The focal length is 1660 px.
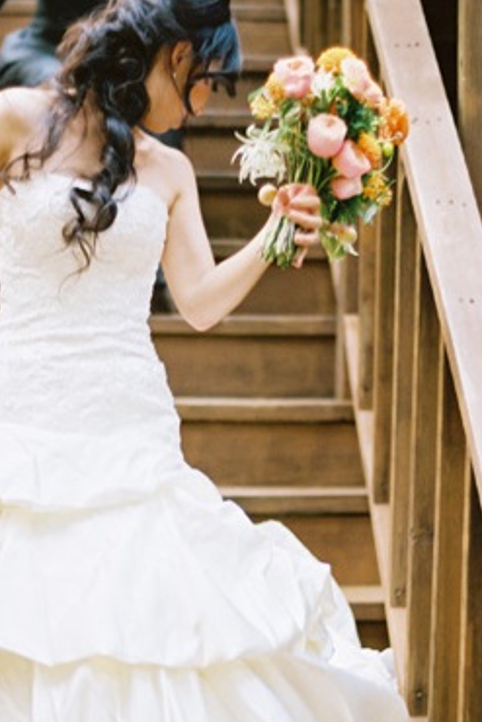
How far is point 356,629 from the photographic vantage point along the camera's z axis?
3145 mm

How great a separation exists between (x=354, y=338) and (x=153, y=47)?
139 cm

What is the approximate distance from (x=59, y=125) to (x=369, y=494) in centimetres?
127

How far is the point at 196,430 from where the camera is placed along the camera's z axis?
3.90 meters

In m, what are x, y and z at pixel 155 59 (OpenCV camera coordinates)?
(-0.14, -0.50, 2.77)

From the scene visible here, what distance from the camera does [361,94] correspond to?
2672 millimetres

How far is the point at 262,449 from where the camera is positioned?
3.90m

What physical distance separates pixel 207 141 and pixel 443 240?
2.35 metres

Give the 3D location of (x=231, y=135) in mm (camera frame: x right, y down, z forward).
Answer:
(-30, -687, 5087)

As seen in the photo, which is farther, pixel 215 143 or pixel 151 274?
pixel 215 143

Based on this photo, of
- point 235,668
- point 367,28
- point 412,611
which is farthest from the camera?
point 367,28

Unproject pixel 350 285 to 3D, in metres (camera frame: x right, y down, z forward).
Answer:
(0.27, -0.19, 4.14)

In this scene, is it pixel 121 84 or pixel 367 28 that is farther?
pixel 367 28

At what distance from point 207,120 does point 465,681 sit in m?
2.80

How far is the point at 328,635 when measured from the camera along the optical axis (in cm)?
279

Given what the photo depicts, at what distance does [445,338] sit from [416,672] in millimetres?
695

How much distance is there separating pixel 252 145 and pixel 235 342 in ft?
4.86

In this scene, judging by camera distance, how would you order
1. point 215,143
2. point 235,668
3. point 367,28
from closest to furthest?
point 235,668, point 367,28, point 215,143

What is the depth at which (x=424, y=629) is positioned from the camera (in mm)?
3031

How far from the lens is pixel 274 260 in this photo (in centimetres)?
280

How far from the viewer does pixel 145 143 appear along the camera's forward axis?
287 cm

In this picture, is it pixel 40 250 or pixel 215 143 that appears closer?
pixel 40 250

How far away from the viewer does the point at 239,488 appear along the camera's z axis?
3.82 m
